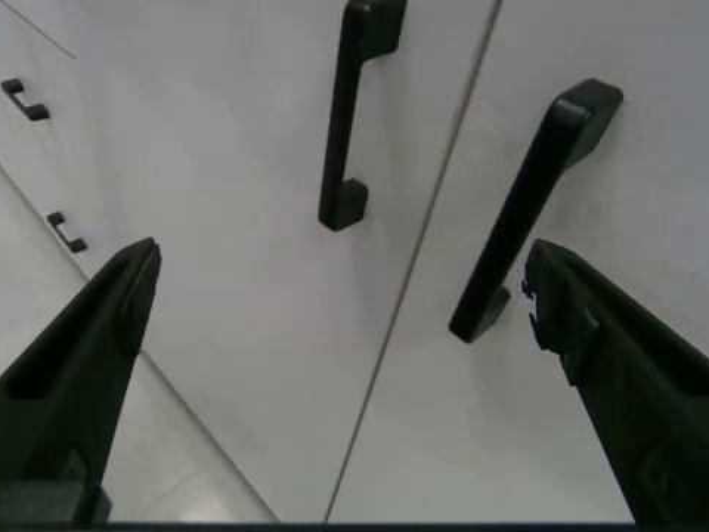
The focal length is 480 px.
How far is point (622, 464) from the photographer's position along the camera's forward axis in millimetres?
87

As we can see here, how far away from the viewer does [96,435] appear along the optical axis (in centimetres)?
8.1

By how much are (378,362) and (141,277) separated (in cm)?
17.8

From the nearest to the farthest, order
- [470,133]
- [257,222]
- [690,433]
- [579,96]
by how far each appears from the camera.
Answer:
[690,433], [579,96], [470,133], [257,222]

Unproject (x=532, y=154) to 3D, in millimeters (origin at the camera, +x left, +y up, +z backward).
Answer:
(-45, 28, -127)

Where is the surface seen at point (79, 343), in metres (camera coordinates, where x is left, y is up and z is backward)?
(0.050, -0.014, -0.082)

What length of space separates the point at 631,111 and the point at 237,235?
0.810ft

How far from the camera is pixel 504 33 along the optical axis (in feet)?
0.474

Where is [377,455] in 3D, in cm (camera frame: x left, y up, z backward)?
(-1.3, -11.9, -30.4)

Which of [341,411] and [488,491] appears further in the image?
[341,411]

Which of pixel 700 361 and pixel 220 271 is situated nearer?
pixel 700 361

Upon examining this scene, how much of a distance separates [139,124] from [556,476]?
1.178 feet

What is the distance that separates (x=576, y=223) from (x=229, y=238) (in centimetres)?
23.8

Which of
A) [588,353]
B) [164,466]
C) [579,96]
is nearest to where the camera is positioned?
[588,353]

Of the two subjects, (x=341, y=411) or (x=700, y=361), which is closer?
(x=700, y=361)

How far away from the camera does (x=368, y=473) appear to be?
32.2 centimetres

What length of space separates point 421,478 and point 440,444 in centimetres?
3.9

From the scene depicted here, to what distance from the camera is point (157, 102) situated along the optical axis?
12.91 inches

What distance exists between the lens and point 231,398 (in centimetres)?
47.6

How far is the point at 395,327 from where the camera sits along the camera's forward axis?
0.239 meters

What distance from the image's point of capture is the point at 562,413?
187mm

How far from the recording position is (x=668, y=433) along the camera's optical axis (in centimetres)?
7.6

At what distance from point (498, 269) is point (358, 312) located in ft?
0.386
